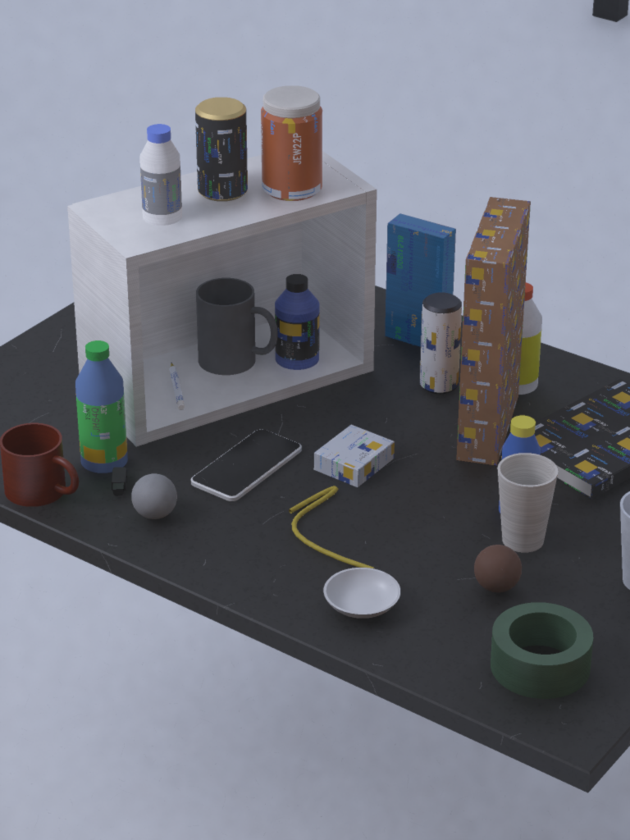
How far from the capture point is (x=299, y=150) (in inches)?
105.69

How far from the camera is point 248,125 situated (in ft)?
17.33

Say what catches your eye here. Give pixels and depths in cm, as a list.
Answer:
- box [353,455]: 268.0 cm

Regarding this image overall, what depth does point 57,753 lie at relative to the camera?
10.811 feet

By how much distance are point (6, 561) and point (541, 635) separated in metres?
1.56

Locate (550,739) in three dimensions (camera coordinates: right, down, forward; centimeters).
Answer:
(25.5, 34.7, 226.2)

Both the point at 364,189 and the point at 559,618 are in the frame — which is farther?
the point at 364,189

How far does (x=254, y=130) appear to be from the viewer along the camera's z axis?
5.25m

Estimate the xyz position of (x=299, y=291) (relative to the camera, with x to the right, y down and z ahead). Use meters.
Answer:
(-0.022, -0.174, 2.830)

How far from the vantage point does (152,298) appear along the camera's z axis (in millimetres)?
2859

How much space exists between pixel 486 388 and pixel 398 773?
852 mm

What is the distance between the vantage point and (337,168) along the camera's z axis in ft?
9.22

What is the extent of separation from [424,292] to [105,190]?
2187 mm

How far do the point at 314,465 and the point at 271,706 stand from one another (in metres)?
0.81

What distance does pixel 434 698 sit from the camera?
2.32 m

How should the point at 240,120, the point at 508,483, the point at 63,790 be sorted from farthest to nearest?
the point at 63,790 → the point at 240,120 → the point at 508,483

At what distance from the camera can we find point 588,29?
229.11 inches

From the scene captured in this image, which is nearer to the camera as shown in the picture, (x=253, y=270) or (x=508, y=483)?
(x=508, y=483)
